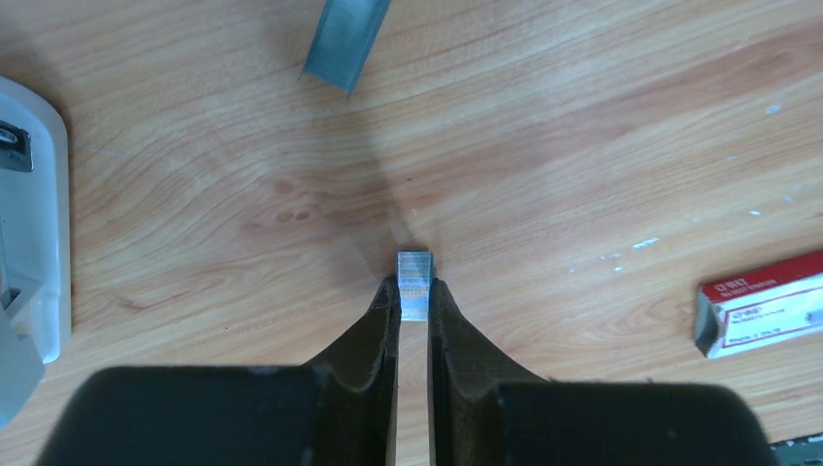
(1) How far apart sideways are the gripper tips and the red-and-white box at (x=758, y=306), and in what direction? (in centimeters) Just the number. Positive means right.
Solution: 13.3
